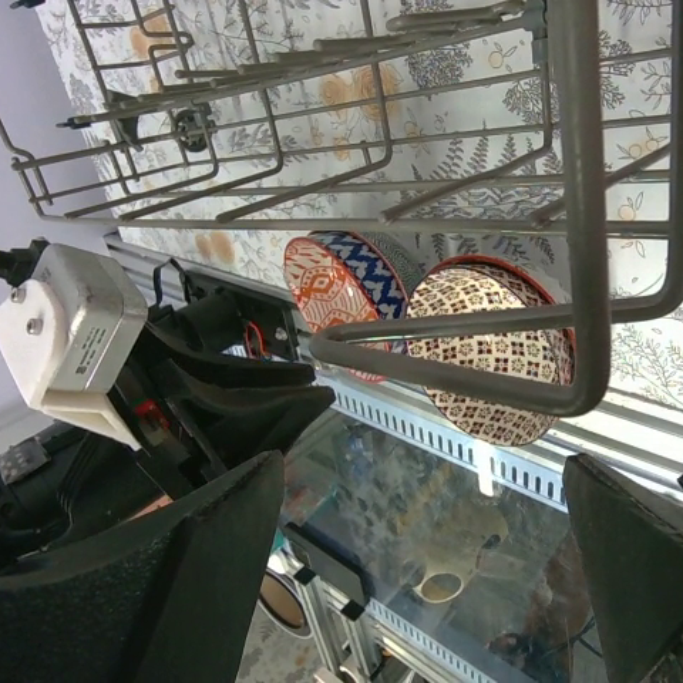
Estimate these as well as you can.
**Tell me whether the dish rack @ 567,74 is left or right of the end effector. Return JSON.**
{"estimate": "right"}

